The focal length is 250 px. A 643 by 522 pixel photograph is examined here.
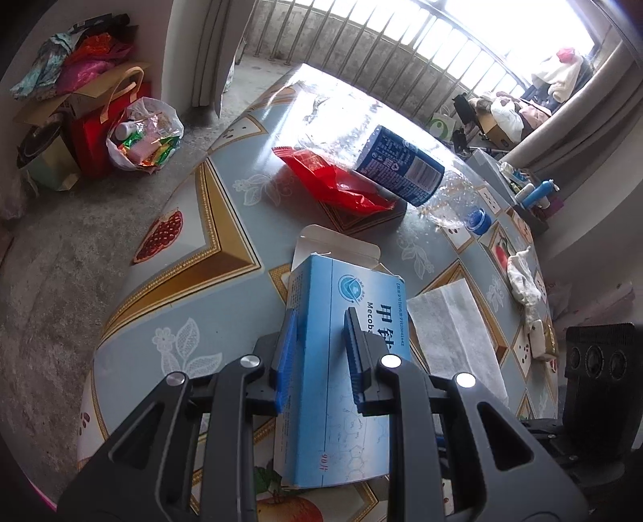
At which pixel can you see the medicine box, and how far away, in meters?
[341, 361], 0.112 meters

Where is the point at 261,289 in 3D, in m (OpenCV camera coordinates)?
(-0.039, 0.021, 0.152)

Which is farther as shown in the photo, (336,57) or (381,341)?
(336,57)

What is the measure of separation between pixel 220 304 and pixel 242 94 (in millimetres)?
1423

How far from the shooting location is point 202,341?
0.397 ft

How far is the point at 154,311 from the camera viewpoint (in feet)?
0.379

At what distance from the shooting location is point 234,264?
0.495ft

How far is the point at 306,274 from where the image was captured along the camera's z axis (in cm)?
13.6

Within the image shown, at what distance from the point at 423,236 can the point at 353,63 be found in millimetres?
2049

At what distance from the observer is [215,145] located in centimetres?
20.9

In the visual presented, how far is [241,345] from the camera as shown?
0.130 m

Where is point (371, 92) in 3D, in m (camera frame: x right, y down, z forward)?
(0.415, -1.406, 1.768)

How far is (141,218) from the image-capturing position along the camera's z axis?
0.597 meters

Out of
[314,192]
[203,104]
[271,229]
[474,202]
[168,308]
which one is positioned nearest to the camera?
[168,308]

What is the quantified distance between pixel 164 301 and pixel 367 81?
2.213 meters

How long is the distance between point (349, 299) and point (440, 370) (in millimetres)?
117

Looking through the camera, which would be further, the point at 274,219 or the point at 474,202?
the point at 474,202

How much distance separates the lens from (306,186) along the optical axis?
0.213 metres
